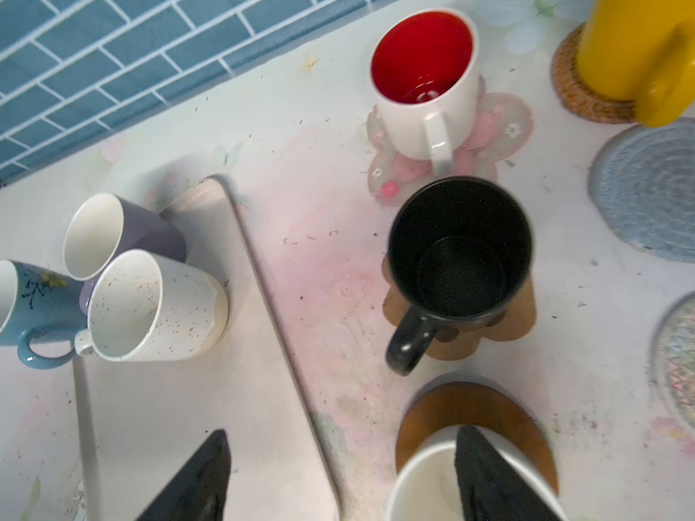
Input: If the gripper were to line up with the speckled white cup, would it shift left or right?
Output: left
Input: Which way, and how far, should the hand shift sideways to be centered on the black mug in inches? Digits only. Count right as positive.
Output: 4.1
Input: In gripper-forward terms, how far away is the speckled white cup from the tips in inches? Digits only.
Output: 6.3
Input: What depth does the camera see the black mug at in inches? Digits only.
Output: 11.2
